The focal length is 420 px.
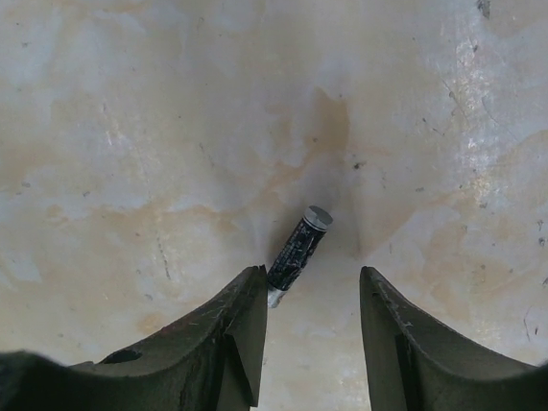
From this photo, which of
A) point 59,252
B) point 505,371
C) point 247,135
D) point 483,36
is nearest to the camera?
point 505,371

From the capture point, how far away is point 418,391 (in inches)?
2.28

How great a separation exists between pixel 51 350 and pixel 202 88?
13.8cm

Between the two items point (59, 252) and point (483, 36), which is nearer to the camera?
point (483, 36)

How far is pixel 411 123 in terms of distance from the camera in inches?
5.19

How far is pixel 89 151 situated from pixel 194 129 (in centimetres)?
3.9

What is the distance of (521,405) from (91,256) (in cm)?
16.5

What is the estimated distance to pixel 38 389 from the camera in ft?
0.117

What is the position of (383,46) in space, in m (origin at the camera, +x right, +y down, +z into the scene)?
(0.034, -0.049, 0.125)

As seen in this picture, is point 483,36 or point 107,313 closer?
point 483,36

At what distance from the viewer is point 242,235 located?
0.157 meters

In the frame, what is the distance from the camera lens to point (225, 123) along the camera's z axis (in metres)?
0.142

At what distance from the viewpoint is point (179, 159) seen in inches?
5.87

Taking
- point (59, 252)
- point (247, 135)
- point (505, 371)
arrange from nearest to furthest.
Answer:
point (505, 371) < point (247, 135) < point (59, 252)

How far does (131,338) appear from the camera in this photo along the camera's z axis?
0.184 metres

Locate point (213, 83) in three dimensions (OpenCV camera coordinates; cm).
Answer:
(-1.9, -3.9, 13.7)

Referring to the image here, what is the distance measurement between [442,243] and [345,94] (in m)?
0.064

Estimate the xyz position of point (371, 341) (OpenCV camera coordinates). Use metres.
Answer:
(0.026, 0.036, 0.107)

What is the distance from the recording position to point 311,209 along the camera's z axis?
0.479 feet

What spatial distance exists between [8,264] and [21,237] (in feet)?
0.050

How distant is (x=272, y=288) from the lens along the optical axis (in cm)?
15.4

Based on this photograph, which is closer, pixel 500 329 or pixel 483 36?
pixel 483 36

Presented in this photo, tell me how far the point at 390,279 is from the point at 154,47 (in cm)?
11.4
